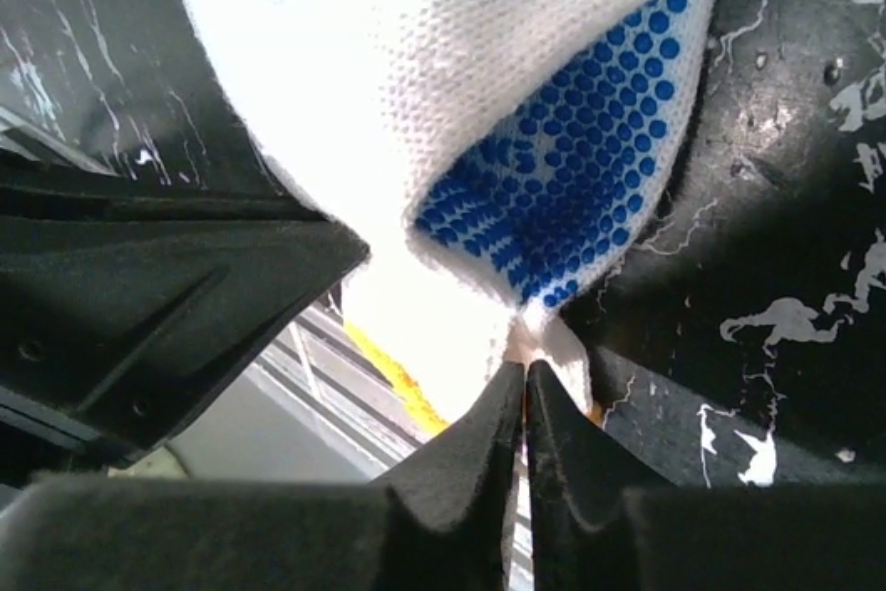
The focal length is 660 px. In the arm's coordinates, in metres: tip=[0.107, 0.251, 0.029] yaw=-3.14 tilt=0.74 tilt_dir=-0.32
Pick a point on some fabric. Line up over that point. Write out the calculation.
Fabric: at (389, 25)
Spot straight below the gripper: (575, 335)
Error right in the picture: about -0.014 m
Error up in the picture: about 0.077 m
Picture right, in the arm's axes = (cos(yaw), sin(yaw)) = (cos(-3.14), sin(-3.14)) = (-1.000, -0.002)
Picture up, in the arm's axes = (-sin(yaw), cos(yaw)) = (0.002, -1.000)
Move = error right * picture right + error up * picture up = -0.014 * (-1.000, -0.002) + 0.077 * (0.002, -1.000) = (0.014, -0.077) m
Target = tip + move = (0.107, 0.251) + (0.014, -0.077) = (0.121, 0.174) m
Distance to move = sqrt(0.014^2 + (-0.077)^2) = 0.078 m
Lined up already (within 0.02 m)? 0.078 >= 0.02, so no
